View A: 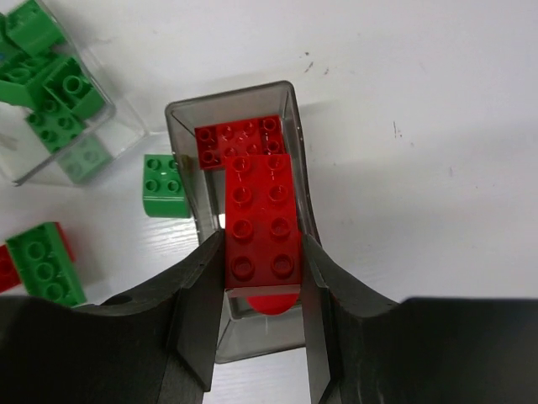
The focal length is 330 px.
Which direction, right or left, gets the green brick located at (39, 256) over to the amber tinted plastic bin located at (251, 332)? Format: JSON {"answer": "right"}
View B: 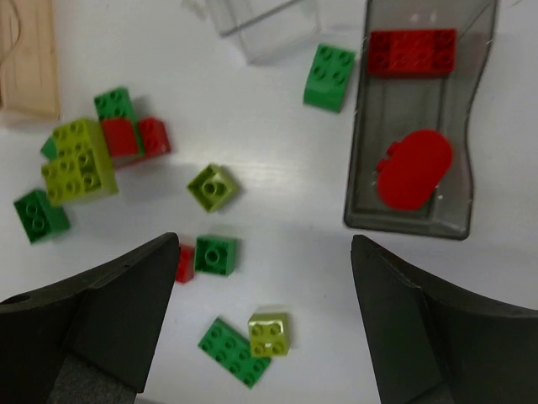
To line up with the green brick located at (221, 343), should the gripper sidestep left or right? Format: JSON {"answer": "left"}
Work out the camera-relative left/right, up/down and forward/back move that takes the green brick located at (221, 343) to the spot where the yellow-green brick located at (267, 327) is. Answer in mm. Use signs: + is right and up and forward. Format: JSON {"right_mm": 43, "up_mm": 22, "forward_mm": -19}
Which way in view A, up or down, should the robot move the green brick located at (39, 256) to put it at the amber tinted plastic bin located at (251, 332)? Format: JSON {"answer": "down"}
